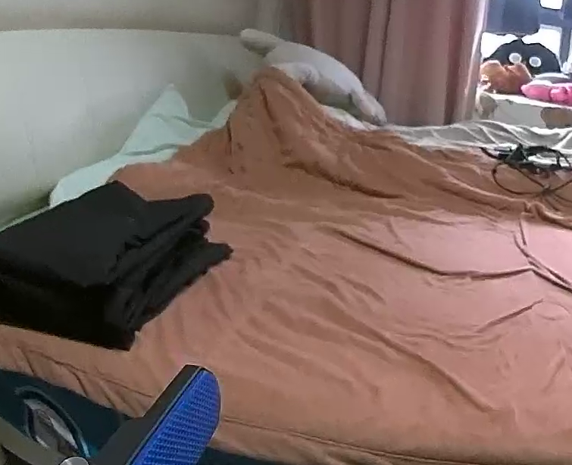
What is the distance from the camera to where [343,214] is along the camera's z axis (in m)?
0.964

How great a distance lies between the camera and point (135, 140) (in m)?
1.184

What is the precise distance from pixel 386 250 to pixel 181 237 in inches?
13.61

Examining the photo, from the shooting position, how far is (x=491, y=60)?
2177mm

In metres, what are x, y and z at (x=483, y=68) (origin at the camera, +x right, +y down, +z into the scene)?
(0.981, -0.857, 2.142)

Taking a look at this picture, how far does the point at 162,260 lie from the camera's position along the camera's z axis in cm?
62.5

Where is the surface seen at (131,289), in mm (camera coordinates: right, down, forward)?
(-178, 63, 511)

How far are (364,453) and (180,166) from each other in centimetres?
80.7

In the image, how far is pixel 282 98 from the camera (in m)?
1.252

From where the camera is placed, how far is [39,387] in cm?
53.2

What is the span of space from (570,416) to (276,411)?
28.9cm

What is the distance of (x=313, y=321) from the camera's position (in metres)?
0.561

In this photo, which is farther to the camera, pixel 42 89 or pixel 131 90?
pixel 131 90

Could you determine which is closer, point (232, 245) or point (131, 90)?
point (232, 245)

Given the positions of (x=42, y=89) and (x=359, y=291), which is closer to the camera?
(x=359, y=291)

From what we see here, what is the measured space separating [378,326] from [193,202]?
332 mm

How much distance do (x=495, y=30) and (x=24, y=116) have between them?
2078 millimetres

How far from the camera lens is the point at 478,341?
0.516 meters

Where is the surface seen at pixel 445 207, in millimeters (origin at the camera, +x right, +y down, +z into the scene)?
(359, -56, 1018)

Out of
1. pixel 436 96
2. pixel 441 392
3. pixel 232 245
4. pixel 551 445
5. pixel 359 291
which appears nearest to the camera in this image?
pixel 551 445

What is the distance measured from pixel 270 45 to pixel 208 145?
44.8 cm

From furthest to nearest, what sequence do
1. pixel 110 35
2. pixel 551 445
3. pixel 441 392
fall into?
pixel 110 35, pixel 441 392, pixel 551 445
